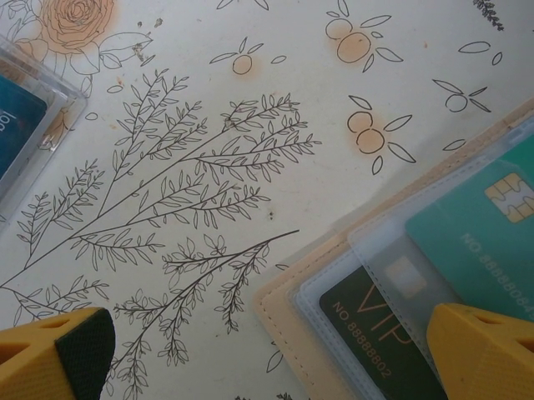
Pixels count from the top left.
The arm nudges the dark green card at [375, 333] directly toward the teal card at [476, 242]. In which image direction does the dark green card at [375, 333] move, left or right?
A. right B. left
A.
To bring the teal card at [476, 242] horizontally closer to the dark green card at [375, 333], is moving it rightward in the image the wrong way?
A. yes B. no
A.
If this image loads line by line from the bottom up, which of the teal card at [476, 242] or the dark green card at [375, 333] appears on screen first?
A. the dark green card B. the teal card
A.
